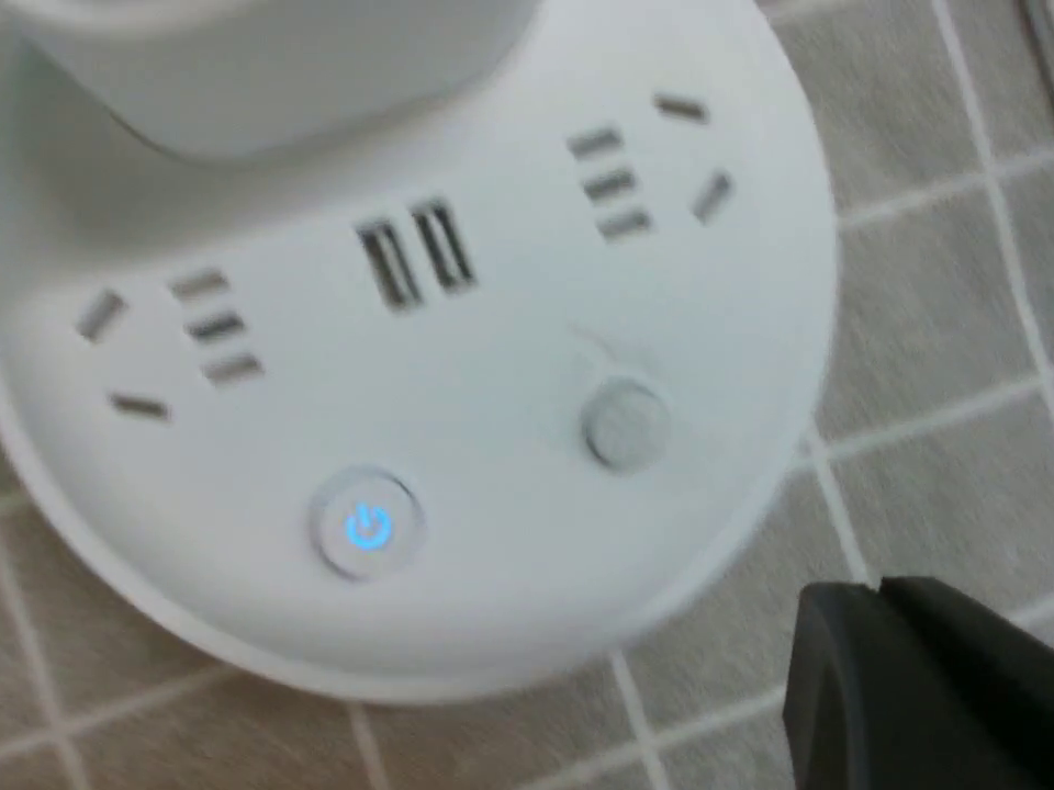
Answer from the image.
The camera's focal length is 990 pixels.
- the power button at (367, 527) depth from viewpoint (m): 0.154
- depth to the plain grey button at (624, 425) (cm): 15.8
